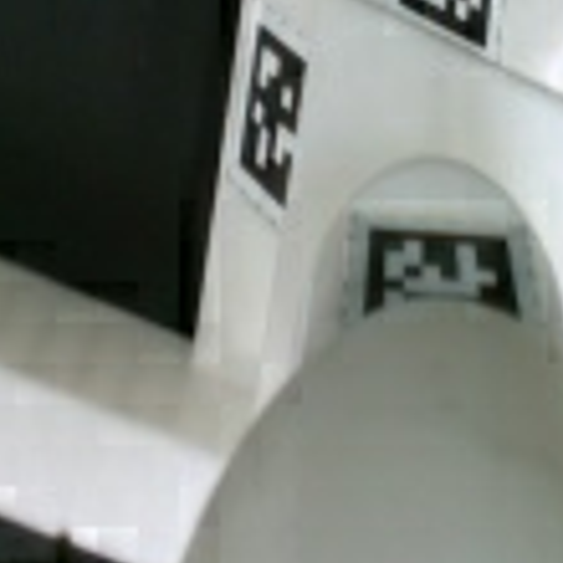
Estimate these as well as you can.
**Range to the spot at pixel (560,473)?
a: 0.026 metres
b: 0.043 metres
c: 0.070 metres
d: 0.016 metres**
c

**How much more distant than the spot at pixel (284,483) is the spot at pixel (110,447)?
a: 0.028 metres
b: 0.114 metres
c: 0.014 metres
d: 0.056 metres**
b

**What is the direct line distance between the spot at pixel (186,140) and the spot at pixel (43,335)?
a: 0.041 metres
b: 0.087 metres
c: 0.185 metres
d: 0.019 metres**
a

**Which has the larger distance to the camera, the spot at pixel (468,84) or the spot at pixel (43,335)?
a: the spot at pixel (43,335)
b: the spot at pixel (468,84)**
a

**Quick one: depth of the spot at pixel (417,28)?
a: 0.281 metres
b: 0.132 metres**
b

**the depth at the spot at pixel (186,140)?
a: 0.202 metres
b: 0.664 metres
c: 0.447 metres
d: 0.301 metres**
a

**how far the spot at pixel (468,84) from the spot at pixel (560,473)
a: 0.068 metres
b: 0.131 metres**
a

